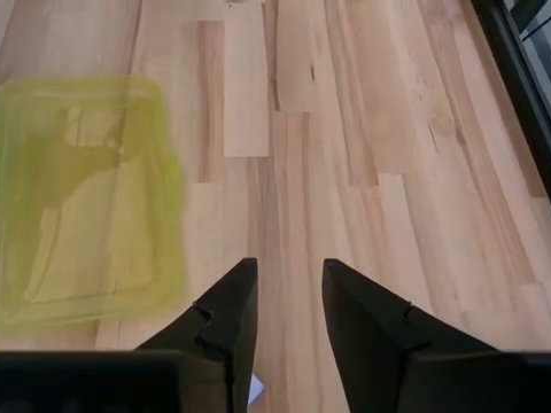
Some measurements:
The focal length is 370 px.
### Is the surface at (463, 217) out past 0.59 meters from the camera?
No.

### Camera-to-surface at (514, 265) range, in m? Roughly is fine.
0.32 meters.

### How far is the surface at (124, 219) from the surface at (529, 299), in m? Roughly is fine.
0.34 meters.

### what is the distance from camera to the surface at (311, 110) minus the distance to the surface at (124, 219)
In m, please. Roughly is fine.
0.07 meters.

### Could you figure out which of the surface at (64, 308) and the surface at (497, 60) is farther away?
The surface at (497, 60).

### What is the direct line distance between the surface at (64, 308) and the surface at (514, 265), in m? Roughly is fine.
0.36 meters.

